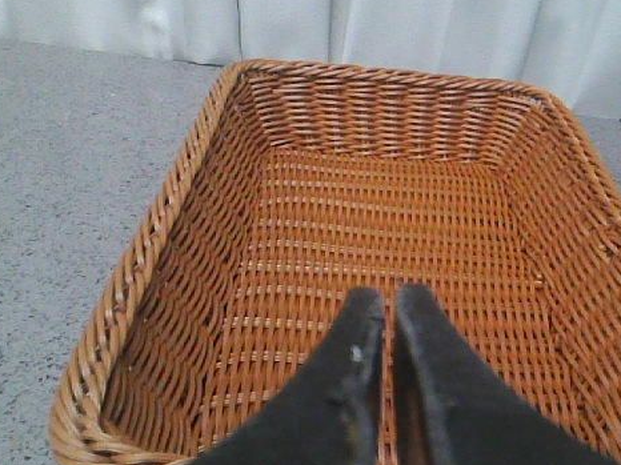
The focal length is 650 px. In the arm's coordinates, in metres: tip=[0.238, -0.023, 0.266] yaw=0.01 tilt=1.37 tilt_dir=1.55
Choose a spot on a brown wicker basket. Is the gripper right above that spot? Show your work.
Brown wicker basket: at (400, 245)
Spot straight below the gripper: below the picture
Gap right in the picture ≈ 0.036 m
Gap up in the picture ≈ 0.229 m
Picture right, in the arm's axes = (cos(yaw), sin(yaw)) = (cos(0.01), sin(0.01)) = (1.000, 0.010)
Picture up, in the arm's axes = (-sin(yaw), cos(yaw)) = (-0.010, 1.000)
Move = gap right × picture right + gap up × picture up = 0.036 × (1.000, 0.010) + 0.229 × (-0.010, 1.000) = (0.034, 0.229) m
Goal = tip + move = (0.238, -0.023) + (0.034, 0.229) = (0.272, 0.206) m
Length of the move = √(0.034² + 0.229²) = 0.232 m
Lined up (within 0.02 m)? 0.232 ≥ 0.02, so no
